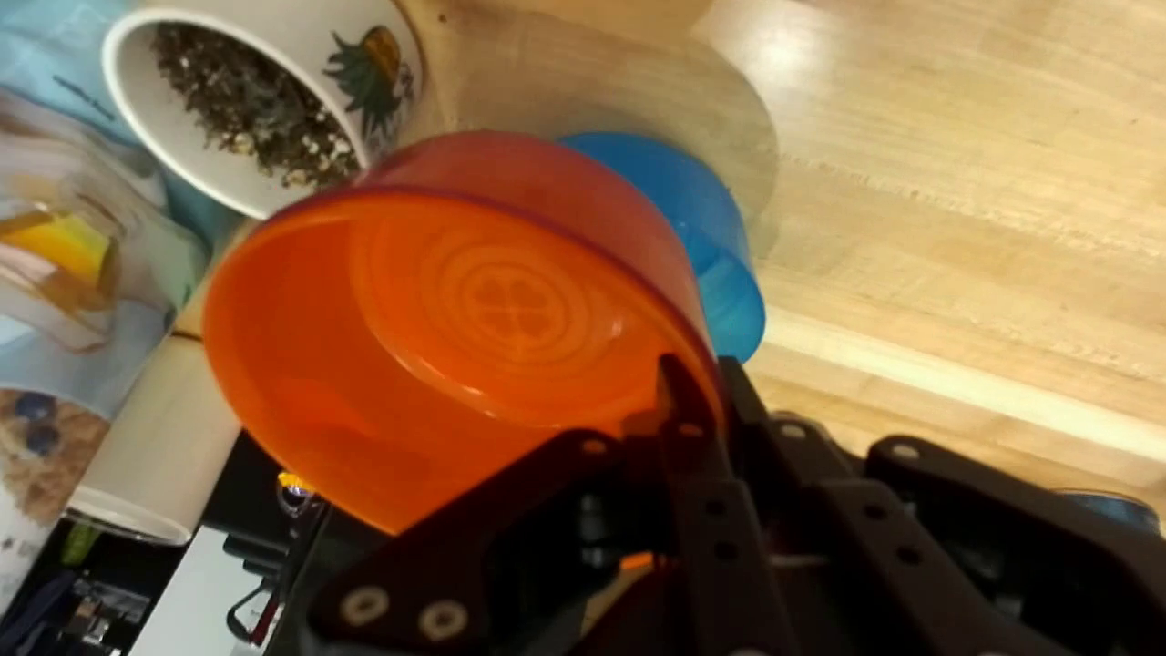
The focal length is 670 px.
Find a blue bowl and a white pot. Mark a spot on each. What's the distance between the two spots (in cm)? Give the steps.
Blue bowl: pixel (697, 214), depth ≈ 21.4 cm
White pot: pixel (342, 33), depth ≈ 19.6 cm
Offset in the image plane ≈ 11.8 cm
Depth offset = 21.4 - 19.6 = 1.8 cm
Straight-line distance = √(offset in the image plane² + depth offset²) = √(11.8² + 1.8²) = 11.9 cm
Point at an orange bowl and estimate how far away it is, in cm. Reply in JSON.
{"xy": [511, 310], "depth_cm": 20.0}
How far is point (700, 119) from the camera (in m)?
0.229
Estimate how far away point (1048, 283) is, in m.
0.251
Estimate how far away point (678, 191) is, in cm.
21.7
